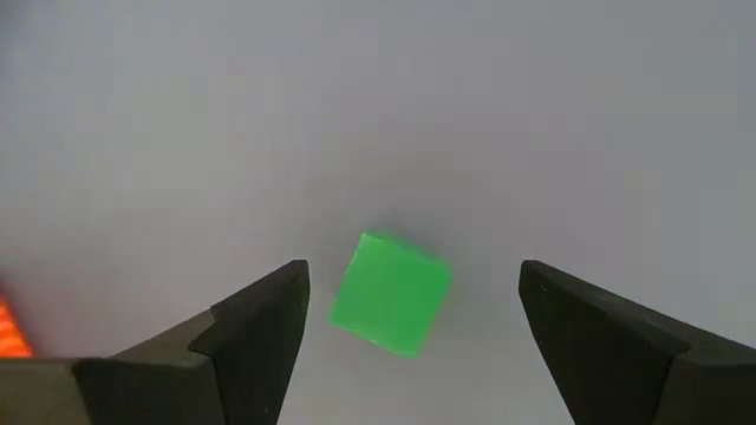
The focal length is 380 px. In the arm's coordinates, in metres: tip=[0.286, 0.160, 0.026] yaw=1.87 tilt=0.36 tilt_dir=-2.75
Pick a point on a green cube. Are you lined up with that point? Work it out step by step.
Green cube: pixel (390, 293)
Going straight down, the gripper lands at: (415, 278)
Offset right in the picture ≈ -0.008 m
Offset up in the picture ≈ -0.004 m
Picture right, in the arm's axes = (cos(yaw), sin(yaw)) = (cos(1.87), sin(1.87)) = (-0.295, 0.956)
Picture up, in the arm's axes = (-sin(yaw), cos(yaw)) = (-0.956, -0.295)
Move = offset right · picture right + offset up · picture up = -0.008 · (-0.295, 0.956) + (-0.004) · (-0.956, -0.295) = (0.006, -0.006) m
Goal = tip + move = (0.286, 0.160) + (0.006, -0.006) = (0.292, 0.154) m
Distance to move = √(0.006² + (-0.006)²) = 0.008 m
Lined up (within 0.02 m)? 0.008 < 0.02, so yes
